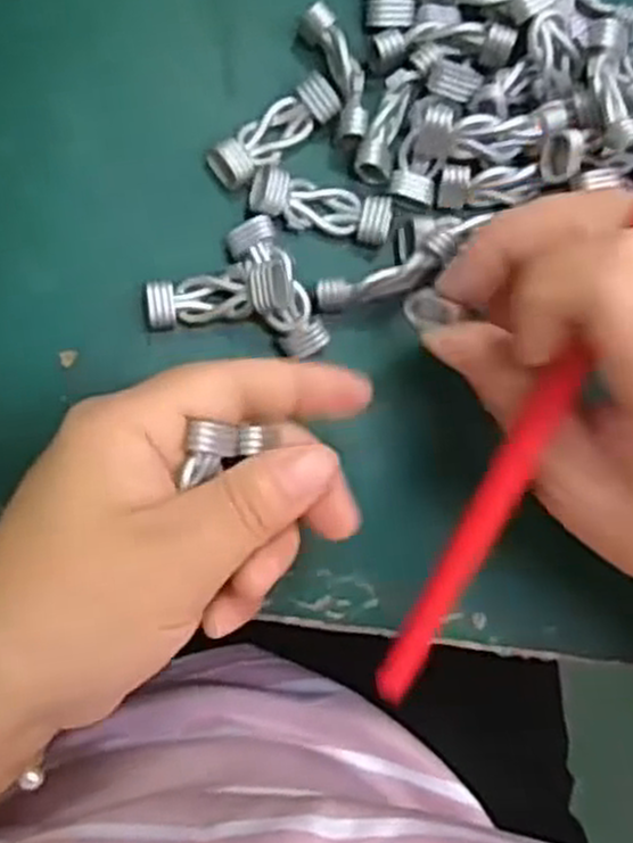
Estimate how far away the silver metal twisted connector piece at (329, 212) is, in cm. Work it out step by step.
Endpoints: (248, 190), (391, 229)
Actual size ≈ 4.7 cm
Size in pixels = √((391 − 248)² + (229 − 190)²) = 148 px
Focal length ≈ 890 px
Distance from the camera = focal length × actual size / size in pixels = 890 × 4.7 / 148 = 28.3 cm
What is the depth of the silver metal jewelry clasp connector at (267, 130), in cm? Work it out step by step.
Endpoints: (215, 180), (334, 90)
Actual size ≈ 4.7 cm
Size in pixels = √((334 − 215)² + (180 − 90)²) = 149 px
Distance from the camera = focal length × actual size / size in pixels = 890 × 4.7 / 149 = 28.1 cm
